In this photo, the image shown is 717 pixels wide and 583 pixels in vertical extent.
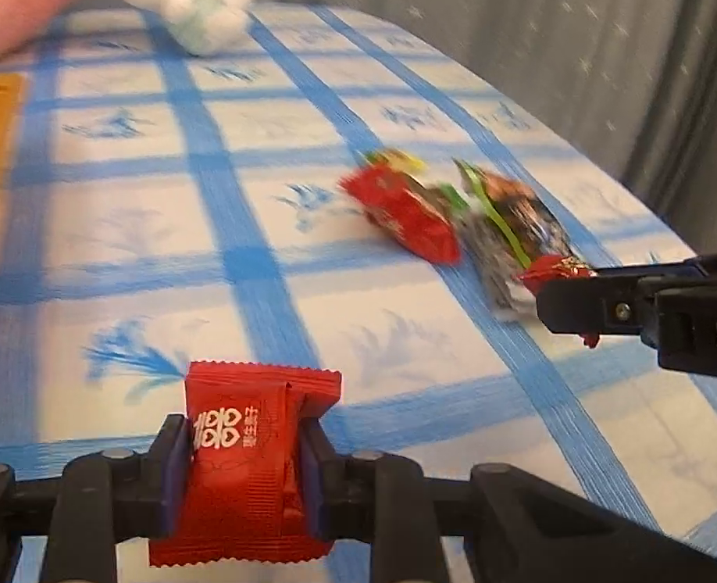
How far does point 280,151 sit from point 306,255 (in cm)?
11.7

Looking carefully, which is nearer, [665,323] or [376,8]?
[665,323]

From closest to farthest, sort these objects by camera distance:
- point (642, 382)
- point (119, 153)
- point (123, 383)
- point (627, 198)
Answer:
point (123, 383)
point (642, 382)
point (119, 153)
point (627, 198)

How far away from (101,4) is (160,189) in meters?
0.48

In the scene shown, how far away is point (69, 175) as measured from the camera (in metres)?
0.33

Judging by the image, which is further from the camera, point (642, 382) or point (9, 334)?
point (642, 382)

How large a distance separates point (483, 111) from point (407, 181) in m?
0.25

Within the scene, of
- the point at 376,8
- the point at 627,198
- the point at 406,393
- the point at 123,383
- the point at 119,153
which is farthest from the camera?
the point at 376,8

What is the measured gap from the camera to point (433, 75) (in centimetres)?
58.8

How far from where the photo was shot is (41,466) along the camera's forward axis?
18.5 cm

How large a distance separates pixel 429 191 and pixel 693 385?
0.20 meters

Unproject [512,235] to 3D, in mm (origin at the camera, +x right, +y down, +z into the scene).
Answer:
(87, -30, 317)

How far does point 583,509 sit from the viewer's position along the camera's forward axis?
0.274 ft

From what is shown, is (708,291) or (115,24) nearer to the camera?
(708,291)

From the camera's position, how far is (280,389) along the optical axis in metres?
0.15

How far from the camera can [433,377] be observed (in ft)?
0.87

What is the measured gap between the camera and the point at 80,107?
403mm

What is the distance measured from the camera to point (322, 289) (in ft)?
0.98

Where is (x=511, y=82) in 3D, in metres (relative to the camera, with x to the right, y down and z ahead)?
(0.330, -0.423, 1.126)

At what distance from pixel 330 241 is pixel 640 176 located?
1.28 metres

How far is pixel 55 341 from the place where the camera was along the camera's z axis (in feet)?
0.76

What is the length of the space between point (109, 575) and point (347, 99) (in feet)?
1.56

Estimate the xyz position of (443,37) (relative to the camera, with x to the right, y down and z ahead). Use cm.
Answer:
(15.8, -42.7, 92.2)
